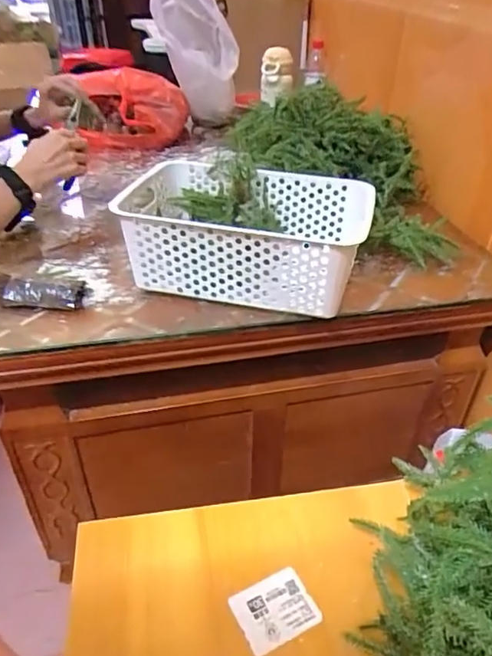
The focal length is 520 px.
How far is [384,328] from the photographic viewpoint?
712 mm

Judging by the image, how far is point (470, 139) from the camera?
123.2 cm

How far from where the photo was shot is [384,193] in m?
0.920

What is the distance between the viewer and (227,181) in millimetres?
789

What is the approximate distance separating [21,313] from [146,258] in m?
0.175

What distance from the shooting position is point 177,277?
2.210 feet

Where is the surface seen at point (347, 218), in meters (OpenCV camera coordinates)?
(0.152, -0.162, 0.776)

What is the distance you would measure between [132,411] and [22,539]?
637 mm

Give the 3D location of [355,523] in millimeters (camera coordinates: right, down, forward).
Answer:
(92, 166, 426)

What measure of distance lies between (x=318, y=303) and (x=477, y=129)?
86.2cm

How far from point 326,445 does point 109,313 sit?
43.1 centimetres

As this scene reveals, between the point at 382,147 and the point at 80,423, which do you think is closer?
the point at 80,423

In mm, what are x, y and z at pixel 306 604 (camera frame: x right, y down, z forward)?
(47, 215, 390)

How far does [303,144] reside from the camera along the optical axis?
3.097 feet

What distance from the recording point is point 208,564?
416 mm

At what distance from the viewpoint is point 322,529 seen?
0.440m

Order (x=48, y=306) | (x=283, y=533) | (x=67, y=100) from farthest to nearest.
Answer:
(x=67, y=100)
(x=48, y=306)
(x=283, y=533)

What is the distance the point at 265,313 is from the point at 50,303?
0.272 m

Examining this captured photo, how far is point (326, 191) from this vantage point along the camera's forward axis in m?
0.756

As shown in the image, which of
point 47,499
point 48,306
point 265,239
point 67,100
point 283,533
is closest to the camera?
point 283,533

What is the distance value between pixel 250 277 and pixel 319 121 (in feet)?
1.648

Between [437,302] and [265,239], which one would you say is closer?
[265,239]

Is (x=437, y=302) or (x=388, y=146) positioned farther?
(x=388, y=146)
